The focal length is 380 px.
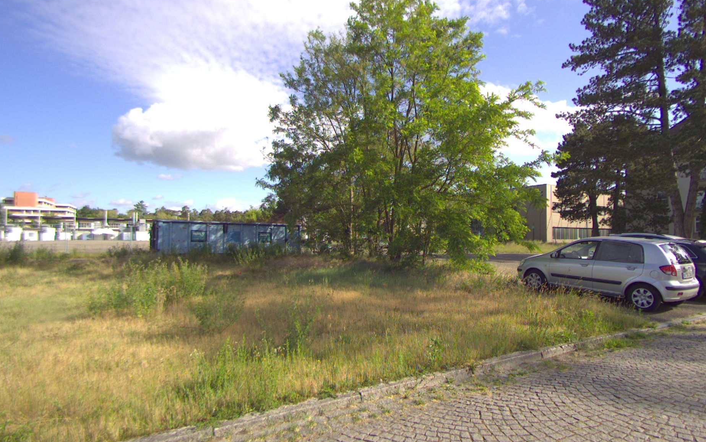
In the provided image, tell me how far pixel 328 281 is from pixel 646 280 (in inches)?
286

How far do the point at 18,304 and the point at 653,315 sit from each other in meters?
12.6

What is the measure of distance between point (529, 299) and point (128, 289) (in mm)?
7008

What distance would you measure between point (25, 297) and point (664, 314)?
1338cm

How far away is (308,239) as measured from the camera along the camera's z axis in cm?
1672

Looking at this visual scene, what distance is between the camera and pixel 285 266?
1322 cm

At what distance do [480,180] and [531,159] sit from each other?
3.09m

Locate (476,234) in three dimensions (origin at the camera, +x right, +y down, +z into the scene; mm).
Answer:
(4181, 429, 12715)

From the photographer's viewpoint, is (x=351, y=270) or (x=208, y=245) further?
(x=208, y=245)

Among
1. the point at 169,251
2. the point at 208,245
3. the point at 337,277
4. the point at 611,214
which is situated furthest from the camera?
the point at 611,214

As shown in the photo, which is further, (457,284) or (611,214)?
(611,214)

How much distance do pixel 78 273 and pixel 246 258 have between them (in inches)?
198

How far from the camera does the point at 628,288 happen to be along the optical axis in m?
7.96

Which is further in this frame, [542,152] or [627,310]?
[542,152]

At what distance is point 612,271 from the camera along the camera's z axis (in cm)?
827

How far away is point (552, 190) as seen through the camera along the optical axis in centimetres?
5642

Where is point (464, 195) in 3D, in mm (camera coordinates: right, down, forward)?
(3314, -725, 11171)

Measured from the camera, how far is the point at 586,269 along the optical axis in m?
8.73

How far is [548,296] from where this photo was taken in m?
7.91

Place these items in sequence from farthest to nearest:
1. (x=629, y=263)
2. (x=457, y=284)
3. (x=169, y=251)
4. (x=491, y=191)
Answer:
(x=169, y=251) > (x=491, y=191) > (x=457, y=284) > (x=629, y=263)

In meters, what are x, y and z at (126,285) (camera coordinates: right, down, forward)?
(-4.18, 1.14, 7.01)

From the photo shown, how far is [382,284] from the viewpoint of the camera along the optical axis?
9831 mm

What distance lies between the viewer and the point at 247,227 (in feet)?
59.0
